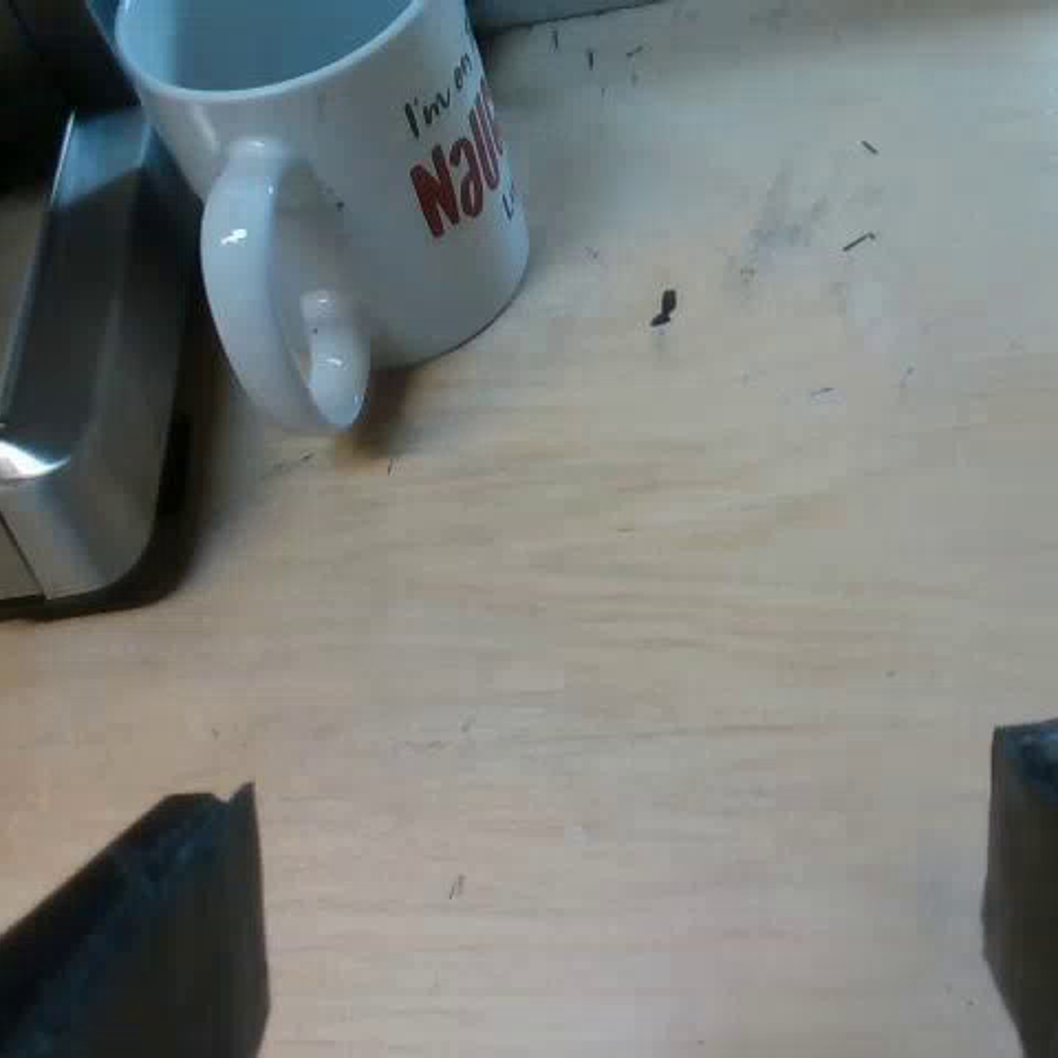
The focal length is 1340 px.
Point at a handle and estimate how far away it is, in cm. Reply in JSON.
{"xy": [303, 369], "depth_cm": 33.5}
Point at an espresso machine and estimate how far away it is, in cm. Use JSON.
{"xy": [27, 214], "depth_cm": 34.5}
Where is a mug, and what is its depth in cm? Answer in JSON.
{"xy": [331, 126], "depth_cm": 30.5}
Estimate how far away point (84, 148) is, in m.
0.359
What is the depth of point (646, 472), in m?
0.337
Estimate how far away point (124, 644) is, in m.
0.340
